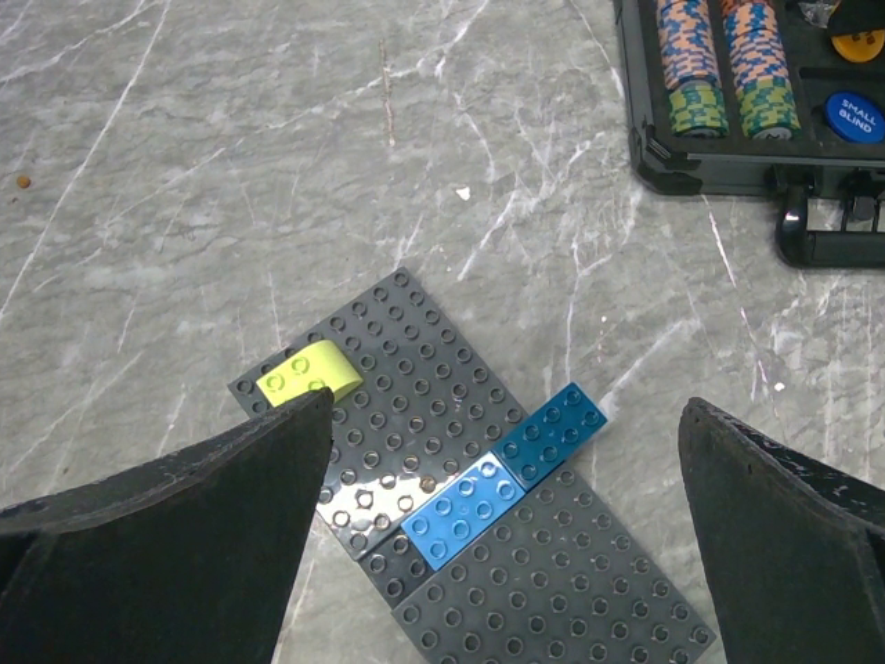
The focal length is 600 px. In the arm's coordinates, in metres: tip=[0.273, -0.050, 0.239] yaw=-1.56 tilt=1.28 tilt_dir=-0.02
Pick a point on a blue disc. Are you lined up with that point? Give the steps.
Blue disc: pixel (858, 121)
Where the gripper would land if lowered vertically: (479, 503)
Gap right in the picture ≈ 0.269 m
Gap up in the picture ≈ 0.279 m
Picture right, in the arm's axes = (cos(yaw), sin(yaw)) = (cos(-1.56), sin(-1.56)) = (0.011, -1.000)
Picture up, in the arm's axes = (-sin(yaw), cos(yaw)) = (1.000, 0.011)
Move = gap right · picture right + gap up · picture up = 0.269 · (0.011, -1.000) + 0.279 · (1.000, 0.011) = (0.282, -0.266) m
Target = tip + move = (0.273, -0.050) + (0.282, -0.266) = (0.555, -0.316) m
Distance to move = √(0.282² + (-0.266)²) = 0.388 m
Lined up (within 0.02 m)? 0.388 ≥ 0.02, so no
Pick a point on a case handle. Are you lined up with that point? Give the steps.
Case handle: pixel (845, 248)
Where the gripper would land if lowered vertically: (479, 503)
Gap right in the picture ≈ 0.253 m
Gap up in the picture ≈ 0.181 m
Picture right, in the arm's axes = (cos(yaw), sin(yaw)) = (cos(-1.56), sin(-1.56)) = (0.011, -1.000)
Picture up, in the arm's axes = (-sin(yaw), cos(yaw)) = (1.000, 0.011)
Move = gap right · picture right + gap up · picture up = 0.253 · (0.011, -1.000) + 0.181 · (1.000, 0.011) = (0.184, -0.251) m
Target = tip + move = (0.273, -0.050) + (0.184, -0.251) = (0.457, -0.301) m
Distance to move = √(0.184² + (-0.251)²) = 0.311 m
Lined up (within 0.02 m)? 0.311 ≥ 0.02, so no
